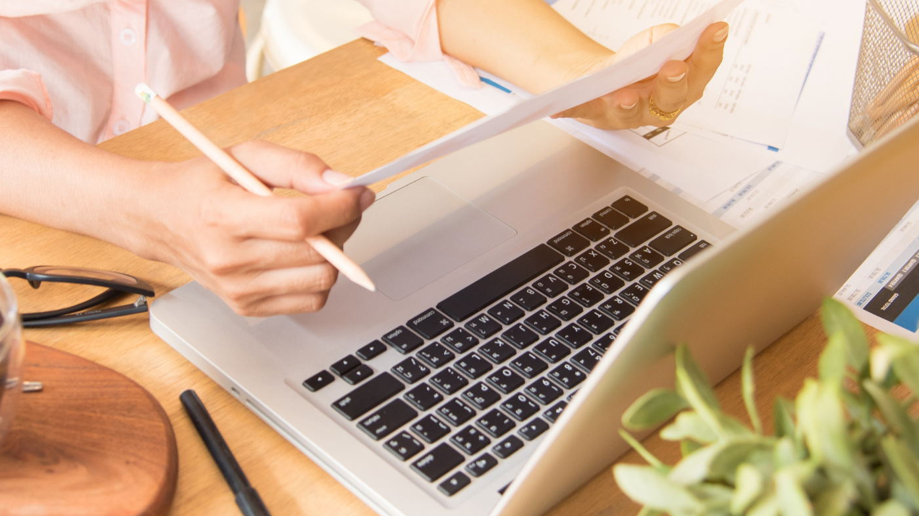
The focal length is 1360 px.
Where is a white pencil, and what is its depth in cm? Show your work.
Position in the image: (246, 178)
Edge pixels: (134, 87), (373, 287)
Span in the image = √((373 - 134)² + (287 - 87)²) = 312 px
True span ≈ 14.6 cm
Distance from the camera = focal length · true span / span in the image = 1360 · 14.6 / 312 = 63.6 cm
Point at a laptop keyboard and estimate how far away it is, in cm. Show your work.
Position in the image: (506, 347)
Edge pixels: (370, 438), (680, 226)
Span in the image = √((680 - 370)² + (438 - 226)²) = 376 px
True span ≈ 17.6 cm
Distance from the camera = focal length · true span / span in the image = 1360 · 17.6 / 376 = 63.7 cm
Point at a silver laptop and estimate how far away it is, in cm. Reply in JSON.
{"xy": [541, 311], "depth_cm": 66.5}
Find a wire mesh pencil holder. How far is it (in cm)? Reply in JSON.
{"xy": [918, 68], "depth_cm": 77.4}
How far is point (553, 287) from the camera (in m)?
0.682
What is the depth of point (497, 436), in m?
0.595
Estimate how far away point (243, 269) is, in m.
0.628
